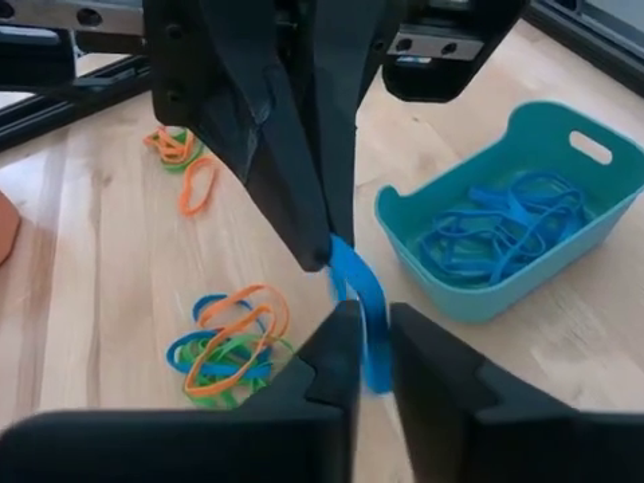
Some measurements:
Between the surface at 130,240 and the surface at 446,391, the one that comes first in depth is the surface at 446,391.
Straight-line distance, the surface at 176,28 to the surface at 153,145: 400 millimeters.
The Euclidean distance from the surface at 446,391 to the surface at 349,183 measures 60 millimeters.
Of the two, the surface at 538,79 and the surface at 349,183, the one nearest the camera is the surface at 349,183.
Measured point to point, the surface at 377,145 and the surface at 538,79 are 164 millimeters apart.
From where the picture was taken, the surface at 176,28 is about 115 millimeters away.
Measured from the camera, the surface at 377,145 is 400 millimeters away.
